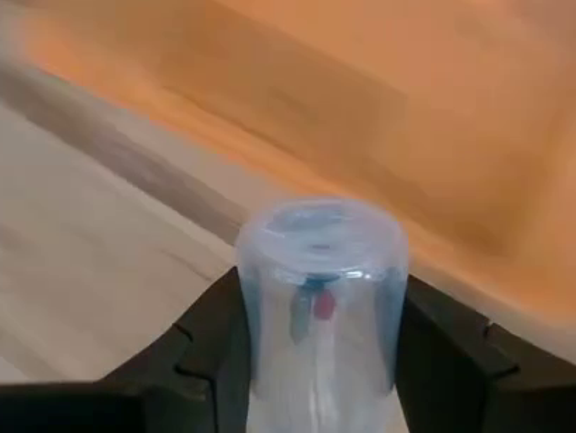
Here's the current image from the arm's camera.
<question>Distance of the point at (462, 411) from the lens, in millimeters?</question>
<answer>About 67 mm</answer>
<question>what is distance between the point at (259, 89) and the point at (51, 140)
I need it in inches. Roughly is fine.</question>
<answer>About 4 in</answer>
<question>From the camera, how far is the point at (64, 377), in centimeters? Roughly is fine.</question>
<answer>About 20 cm</answer>
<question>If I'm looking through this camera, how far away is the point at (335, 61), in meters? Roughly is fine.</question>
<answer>About 0.18 m</answer>
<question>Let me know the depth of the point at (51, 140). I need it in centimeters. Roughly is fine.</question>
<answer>About 21 cm</answer>
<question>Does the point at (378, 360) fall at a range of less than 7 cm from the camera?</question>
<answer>No</answer>
